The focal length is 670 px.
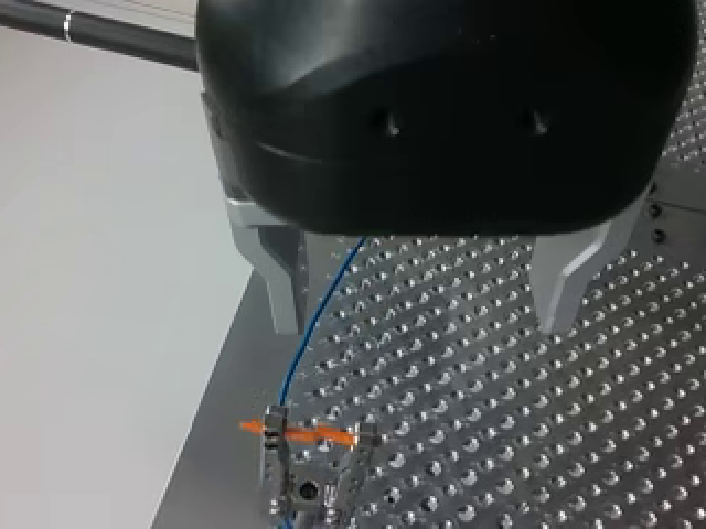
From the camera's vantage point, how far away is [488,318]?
17.22 inches

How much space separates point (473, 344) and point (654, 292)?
0.501 ft

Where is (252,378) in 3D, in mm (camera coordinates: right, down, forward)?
(-58, 66, 386)

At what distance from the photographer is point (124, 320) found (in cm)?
41.3

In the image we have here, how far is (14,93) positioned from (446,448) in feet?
1.495

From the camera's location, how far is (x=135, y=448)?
0.355 m

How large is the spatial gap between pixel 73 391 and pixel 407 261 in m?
0.223

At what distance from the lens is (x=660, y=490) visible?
37.0cm

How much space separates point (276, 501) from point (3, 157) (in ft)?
1.313

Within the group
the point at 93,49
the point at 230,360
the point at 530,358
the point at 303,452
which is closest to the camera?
the point at 303,452

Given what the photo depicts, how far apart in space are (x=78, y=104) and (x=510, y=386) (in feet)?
1.364

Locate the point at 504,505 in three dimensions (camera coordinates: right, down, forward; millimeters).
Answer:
(80, 129, 352)

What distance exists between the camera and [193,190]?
0.508m

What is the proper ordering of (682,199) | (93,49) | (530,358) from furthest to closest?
(93,49) > (682,199) > (530,358)

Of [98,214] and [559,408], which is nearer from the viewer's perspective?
[559,408]

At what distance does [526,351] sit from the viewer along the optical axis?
0.423 meters

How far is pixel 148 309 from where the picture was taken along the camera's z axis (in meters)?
0.421

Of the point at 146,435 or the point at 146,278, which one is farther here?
the point at 146,278

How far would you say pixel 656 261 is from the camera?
498 millimetres

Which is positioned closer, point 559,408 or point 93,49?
point 559,408

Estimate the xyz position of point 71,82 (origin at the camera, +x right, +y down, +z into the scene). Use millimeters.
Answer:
(-240, -155, 589)

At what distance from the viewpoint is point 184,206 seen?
494 mm

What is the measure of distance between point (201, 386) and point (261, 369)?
0.115ft
